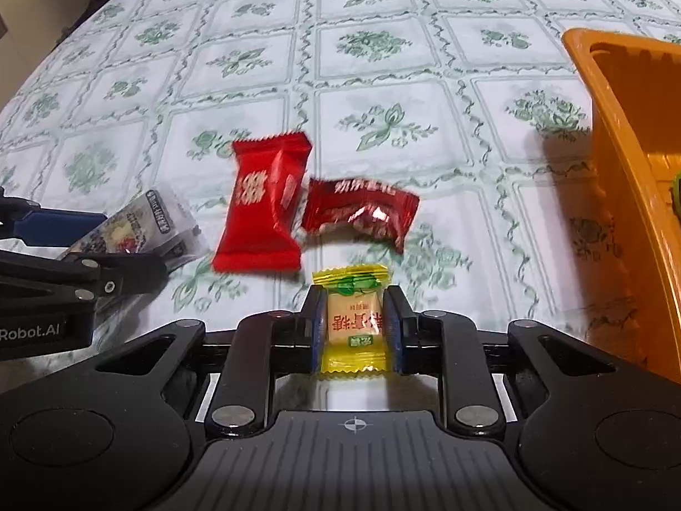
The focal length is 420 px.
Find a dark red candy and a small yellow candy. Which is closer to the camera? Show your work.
Dark red candy: pixel (361, 209), depth ≈ 18.5 cm
Small yellow candy: pixel (353, 309), depth ≈ 13.9 cm
Comparison: 13.9 < 18.5
Answer: small yellow candy
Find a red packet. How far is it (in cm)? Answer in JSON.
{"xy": [263, 206], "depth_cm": 17.6}
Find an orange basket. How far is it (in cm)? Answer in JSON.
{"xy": [617, 123], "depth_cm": 13.6}
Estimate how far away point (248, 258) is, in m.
0.182
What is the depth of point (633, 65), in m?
0.174
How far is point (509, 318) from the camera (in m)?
0.161
